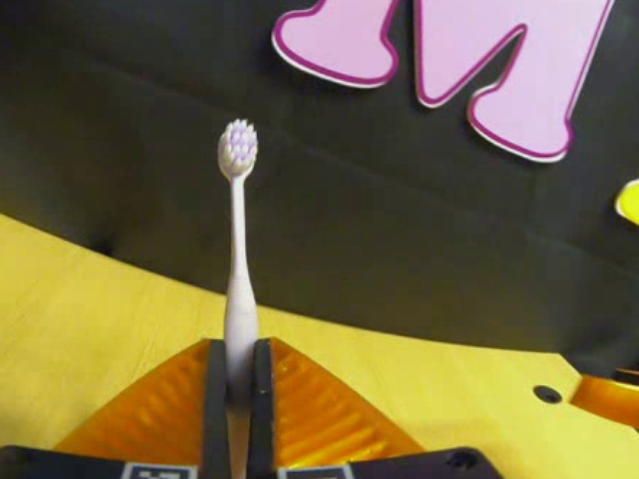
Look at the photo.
Give the depth of the surface at (91,300) relative to the camera. In cm, please. Digits only. 44.6
Can you see whether the surface at (390,460) or the surface at (307,45) is farther from the camera? surface at (307,45)
depth of the surface at (625,188)
In cm, please. Digits only. 51.4
From where this photo was taken, how far away is the surface at (371,207) in cm? Digits only. 48.6
From the surface at (307,45), how far is the surface at (483,318) in cm? Digits only. 47.9
For this image, determine the depth of the surface at (447,282). In cm, please. Digits only. 56.7
